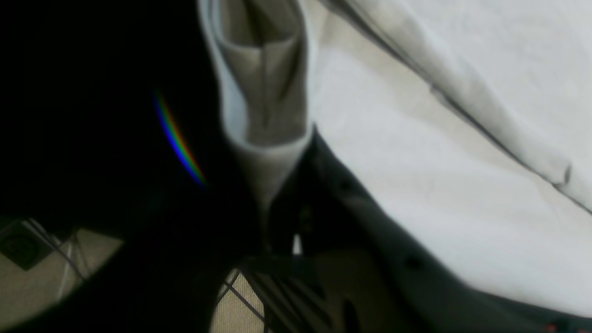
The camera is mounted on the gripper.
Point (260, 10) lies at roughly 12.0 centimetres from the camera.
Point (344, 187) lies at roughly 8.6 centimetres from the camera.
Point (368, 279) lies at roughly 7.5 centimetres from the camera.
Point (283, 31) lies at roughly 12.1 centimetres from the camera.
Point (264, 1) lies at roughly 11.9 centimetres from the camera.
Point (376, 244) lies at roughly 7.1 centimetres from the camera.
